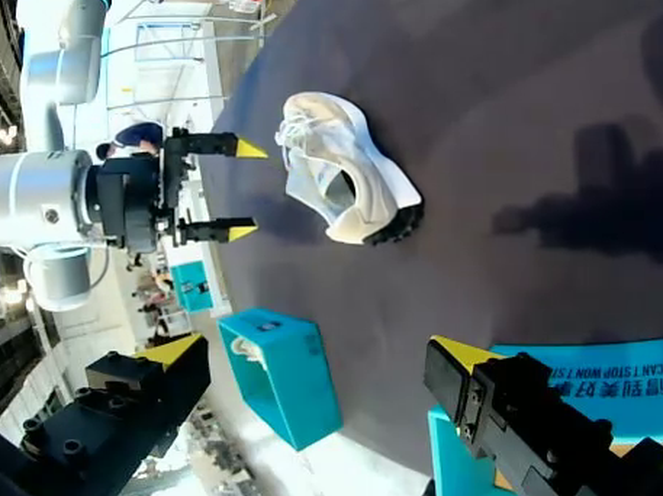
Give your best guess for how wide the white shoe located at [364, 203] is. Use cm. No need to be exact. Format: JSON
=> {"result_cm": 13}
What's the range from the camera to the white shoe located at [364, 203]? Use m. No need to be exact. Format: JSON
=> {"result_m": 0.35}
